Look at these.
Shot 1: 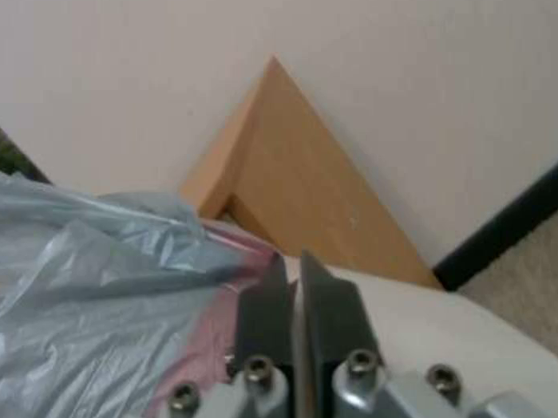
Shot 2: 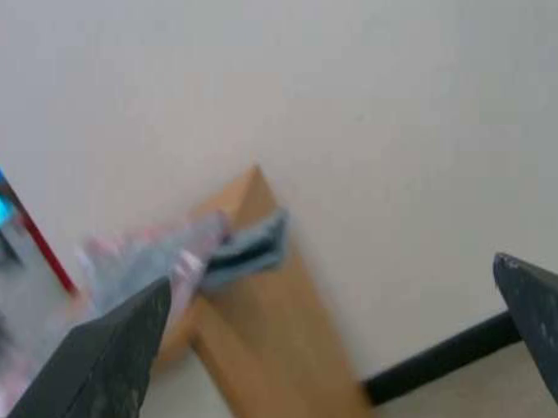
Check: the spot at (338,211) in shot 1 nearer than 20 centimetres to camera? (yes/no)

No

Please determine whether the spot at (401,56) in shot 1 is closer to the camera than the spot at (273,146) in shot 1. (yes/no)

No

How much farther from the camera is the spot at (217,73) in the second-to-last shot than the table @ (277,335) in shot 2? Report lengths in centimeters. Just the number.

13.0

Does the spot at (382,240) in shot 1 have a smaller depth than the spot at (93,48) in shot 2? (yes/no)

Yes

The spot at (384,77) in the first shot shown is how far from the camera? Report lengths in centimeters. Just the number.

59.3

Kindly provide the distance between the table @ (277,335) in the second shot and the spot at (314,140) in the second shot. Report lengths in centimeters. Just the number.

26.5

